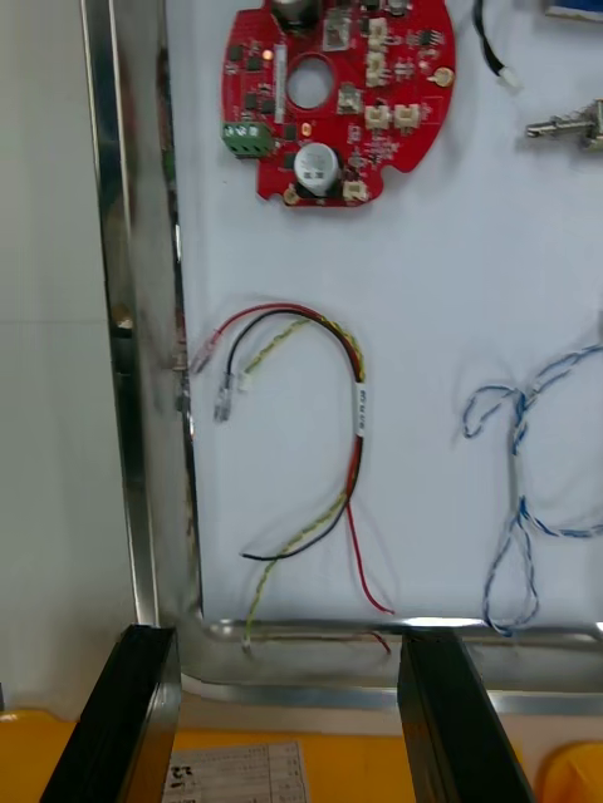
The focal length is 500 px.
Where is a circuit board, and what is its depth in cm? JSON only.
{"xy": [392, 79], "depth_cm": 18.2}
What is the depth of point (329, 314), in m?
0.214
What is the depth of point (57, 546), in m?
0.252
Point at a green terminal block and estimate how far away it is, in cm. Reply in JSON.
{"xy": [244, 141], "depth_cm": 18.8}
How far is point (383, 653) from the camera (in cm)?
23.6
